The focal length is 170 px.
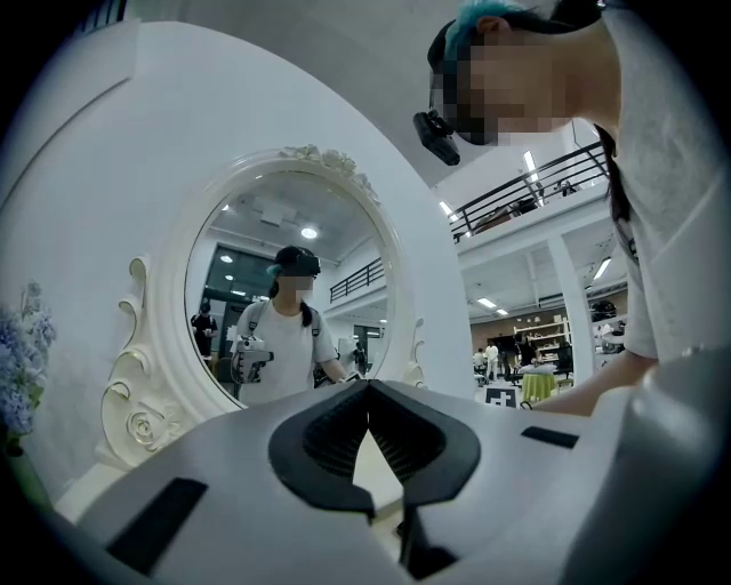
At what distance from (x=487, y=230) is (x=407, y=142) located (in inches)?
104.29

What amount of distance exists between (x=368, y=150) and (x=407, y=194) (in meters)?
0.27

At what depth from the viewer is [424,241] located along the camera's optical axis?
68.4 centimetres

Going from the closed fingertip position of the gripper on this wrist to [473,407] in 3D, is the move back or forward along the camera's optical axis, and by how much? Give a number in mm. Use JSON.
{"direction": "back", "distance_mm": 45}

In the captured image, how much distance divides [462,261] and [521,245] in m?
1.02

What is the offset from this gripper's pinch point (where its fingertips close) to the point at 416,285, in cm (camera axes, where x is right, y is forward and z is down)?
(15.5, 42.6, -7.9)

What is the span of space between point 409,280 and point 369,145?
0.68 metres

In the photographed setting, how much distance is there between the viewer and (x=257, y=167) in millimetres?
279

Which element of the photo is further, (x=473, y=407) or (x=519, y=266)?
(x=519, y=266)

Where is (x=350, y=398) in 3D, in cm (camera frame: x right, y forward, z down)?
(-0.8, 8.6, 5.8)

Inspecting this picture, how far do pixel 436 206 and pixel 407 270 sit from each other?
812mm

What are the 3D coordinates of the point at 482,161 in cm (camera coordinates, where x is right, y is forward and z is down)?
(281.6, 306.2, -316.1)

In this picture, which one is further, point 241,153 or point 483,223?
point 483,223

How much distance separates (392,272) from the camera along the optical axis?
1.623ft

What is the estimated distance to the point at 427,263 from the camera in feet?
2.12

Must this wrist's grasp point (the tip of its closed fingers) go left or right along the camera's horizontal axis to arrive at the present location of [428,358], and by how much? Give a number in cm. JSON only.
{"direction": "right", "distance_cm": 18.7}

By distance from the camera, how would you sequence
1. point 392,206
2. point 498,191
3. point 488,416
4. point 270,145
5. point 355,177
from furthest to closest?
point 498,191
point 392,206
point 355,177
point 270,145
point 488,416

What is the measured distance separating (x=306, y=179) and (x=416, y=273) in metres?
0.43

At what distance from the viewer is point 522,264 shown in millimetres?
2557

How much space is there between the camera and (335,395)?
8.8 cm

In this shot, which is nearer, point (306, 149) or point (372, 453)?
point (372, 453)

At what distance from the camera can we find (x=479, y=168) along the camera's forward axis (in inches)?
127.34

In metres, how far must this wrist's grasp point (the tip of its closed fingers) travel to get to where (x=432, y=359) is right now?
0.47

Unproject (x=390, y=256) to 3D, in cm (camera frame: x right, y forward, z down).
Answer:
(7.3, 49.8, -10.8)

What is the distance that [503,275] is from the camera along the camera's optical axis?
3103mm

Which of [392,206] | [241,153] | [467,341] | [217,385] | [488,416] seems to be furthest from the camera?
[467,341]

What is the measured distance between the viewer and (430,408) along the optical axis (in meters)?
0.07
